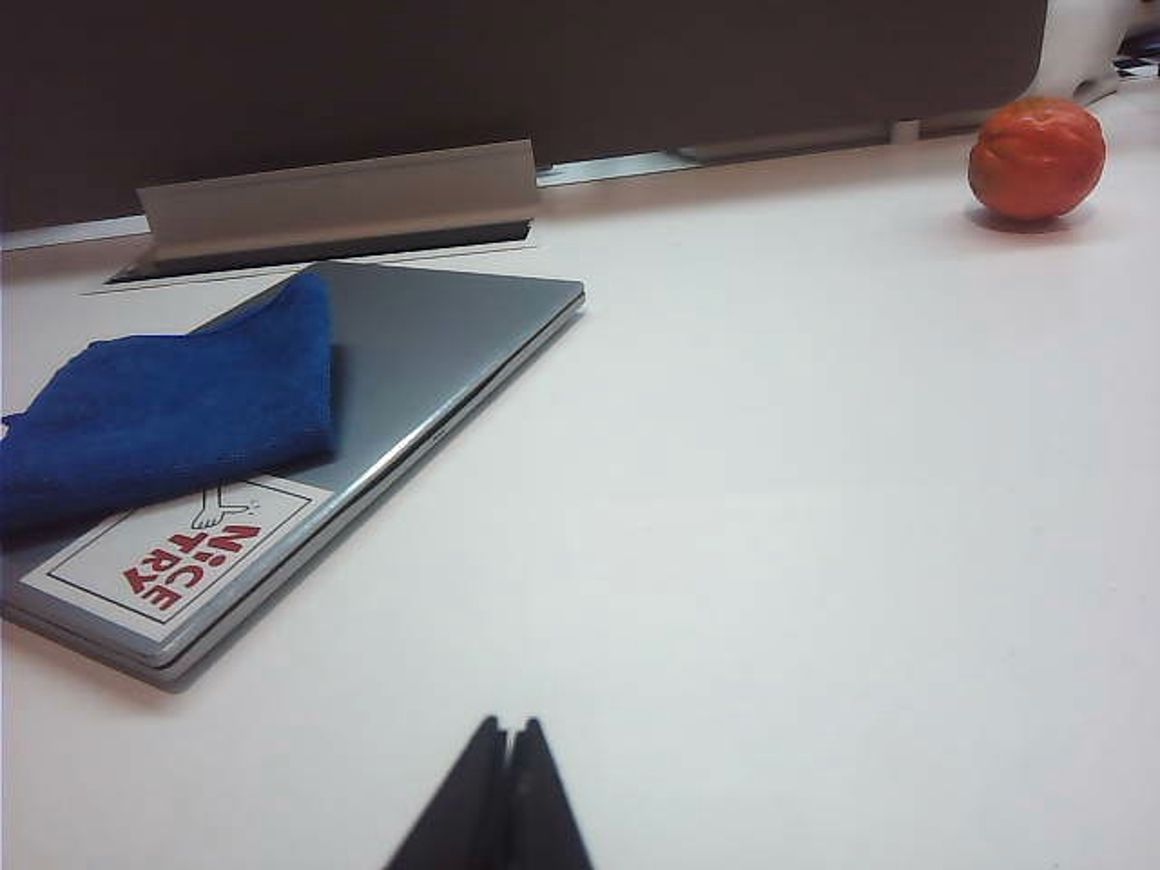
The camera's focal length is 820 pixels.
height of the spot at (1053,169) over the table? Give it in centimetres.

4.0

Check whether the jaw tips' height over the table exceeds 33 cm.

No

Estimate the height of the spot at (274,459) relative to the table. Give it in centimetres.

2.5

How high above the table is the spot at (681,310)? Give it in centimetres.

0.0

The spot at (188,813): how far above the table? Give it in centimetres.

0.0

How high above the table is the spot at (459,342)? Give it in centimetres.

1.8

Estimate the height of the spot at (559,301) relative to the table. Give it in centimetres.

1.7

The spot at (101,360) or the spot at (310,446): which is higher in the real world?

spot at (101,360)

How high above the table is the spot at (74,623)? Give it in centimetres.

1.7

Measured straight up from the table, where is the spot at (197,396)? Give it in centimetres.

3.6

